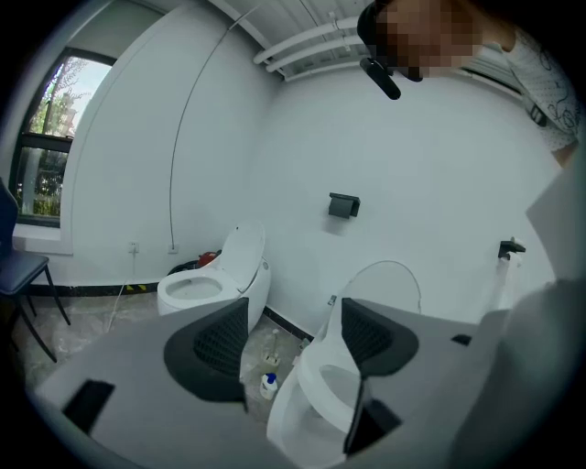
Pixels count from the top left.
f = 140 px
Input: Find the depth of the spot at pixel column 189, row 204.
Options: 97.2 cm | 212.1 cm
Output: 97.2 cm
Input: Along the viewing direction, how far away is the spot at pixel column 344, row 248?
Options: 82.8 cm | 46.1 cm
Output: 82.8 cm
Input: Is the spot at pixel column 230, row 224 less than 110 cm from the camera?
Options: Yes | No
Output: No
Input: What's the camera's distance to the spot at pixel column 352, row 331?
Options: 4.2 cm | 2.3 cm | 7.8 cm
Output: 7.8 cm
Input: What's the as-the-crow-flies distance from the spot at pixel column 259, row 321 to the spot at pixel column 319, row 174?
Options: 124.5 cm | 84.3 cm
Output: 124.5 cm
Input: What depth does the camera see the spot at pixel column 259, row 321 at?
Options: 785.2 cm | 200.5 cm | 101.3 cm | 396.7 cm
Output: 101.3 cm
